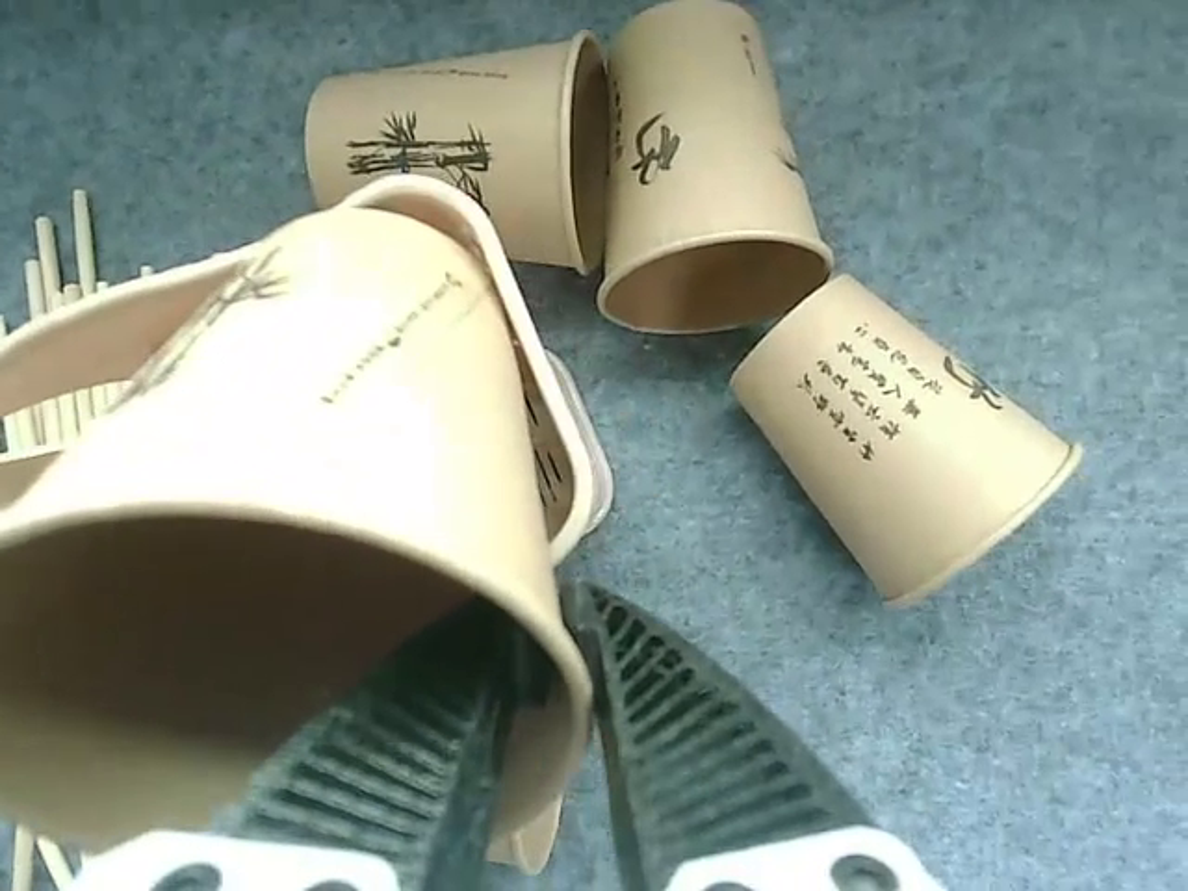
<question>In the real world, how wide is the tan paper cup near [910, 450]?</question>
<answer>60 millimeters</answer>
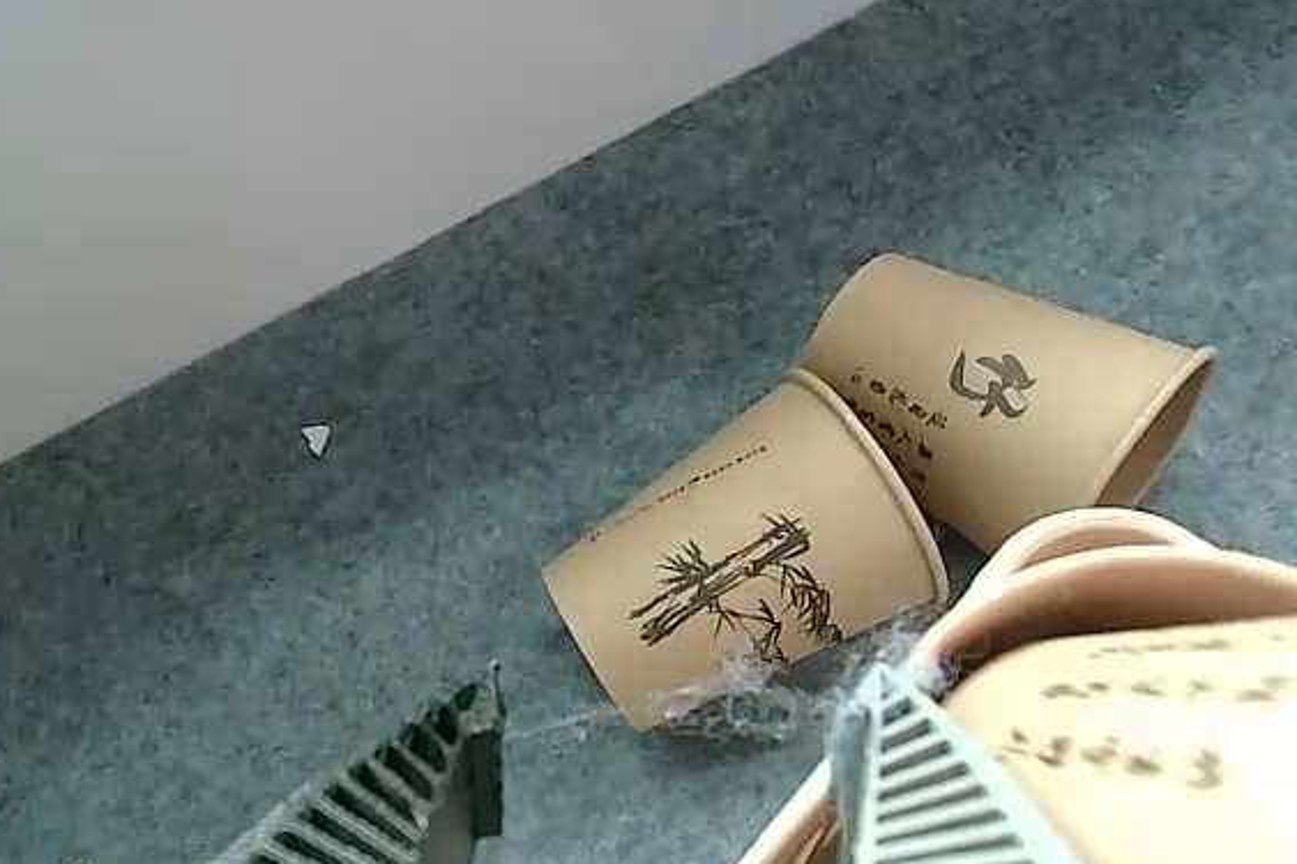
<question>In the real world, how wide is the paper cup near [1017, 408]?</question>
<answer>63 millimeters</answer>
